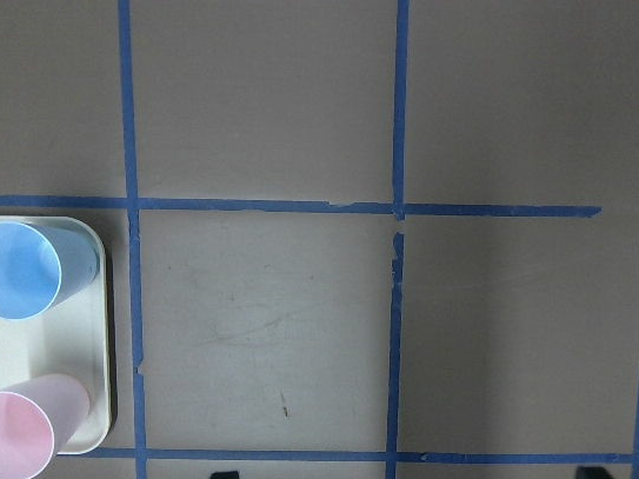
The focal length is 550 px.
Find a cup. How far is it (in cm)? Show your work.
Pixel: (33, 434)
Opposite edges: (35, 378), (35, 476)
Size in pixels = 476 − 378 = 98 px
Actual size ≈ 8.3 cm
Depth = focal length × actual size ÷ size in pixels = 550 × 8.3 ÷ 98 = 46.6 cm
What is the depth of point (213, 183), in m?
0.491
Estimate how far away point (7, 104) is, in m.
0.478
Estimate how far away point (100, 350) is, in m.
0.509
